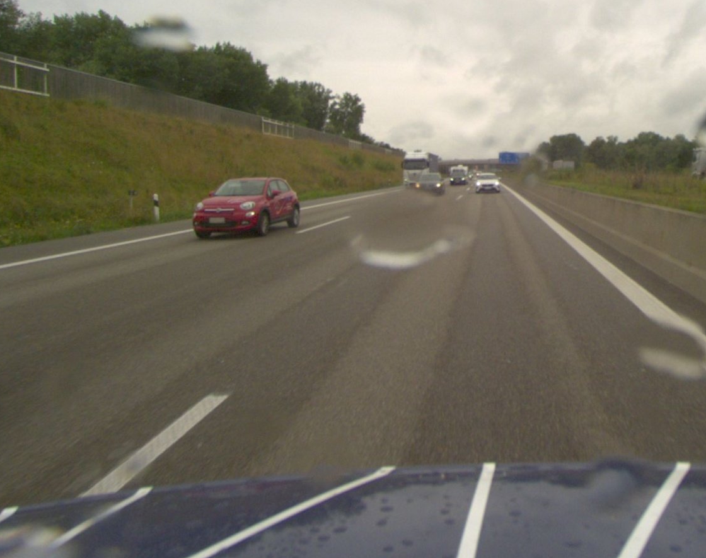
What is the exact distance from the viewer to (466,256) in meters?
11.2

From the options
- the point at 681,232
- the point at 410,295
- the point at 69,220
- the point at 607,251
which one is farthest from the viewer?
the point at 69,220

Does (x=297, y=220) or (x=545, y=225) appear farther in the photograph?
(x=297, y=220)

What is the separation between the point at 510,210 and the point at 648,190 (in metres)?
8.26

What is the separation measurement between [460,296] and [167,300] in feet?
13.8

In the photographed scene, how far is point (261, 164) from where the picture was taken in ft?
163

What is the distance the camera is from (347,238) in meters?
15.7

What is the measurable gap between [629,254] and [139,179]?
2805 centimetres

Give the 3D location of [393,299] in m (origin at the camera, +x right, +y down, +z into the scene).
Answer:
(0.62, 0.27, 7.90)

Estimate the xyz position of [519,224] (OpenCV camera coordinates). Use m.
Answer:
(5.09, -1.55, 16.72)

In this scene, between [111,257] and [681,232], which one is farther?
[111,257]

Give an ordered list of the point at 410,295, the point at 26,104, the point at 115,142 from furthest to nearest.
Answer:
the point at 115,142, the point at 26,104, the point at 410,295

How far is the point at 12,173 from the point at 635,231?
2433 cm

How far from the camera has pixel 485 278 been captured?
345 inches

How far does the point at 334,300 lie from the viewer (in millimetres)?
8178

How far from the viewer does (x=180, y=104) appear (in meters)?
49.7

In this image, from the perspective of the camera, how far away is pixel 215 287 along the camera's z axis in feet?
32.4

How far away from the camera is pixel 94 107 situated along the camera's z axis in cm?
3717

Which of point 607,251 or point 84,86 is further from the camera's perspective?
point 84,86

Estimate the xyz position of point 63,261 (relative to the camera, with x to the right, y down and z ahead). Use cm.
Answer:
(-589, -52, 1432)

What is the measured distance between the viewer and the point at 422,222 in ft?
62.9

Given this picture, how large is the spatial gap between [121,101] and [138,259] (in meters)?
33.2

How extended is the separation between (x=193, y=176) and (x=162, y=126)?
7.10 metres
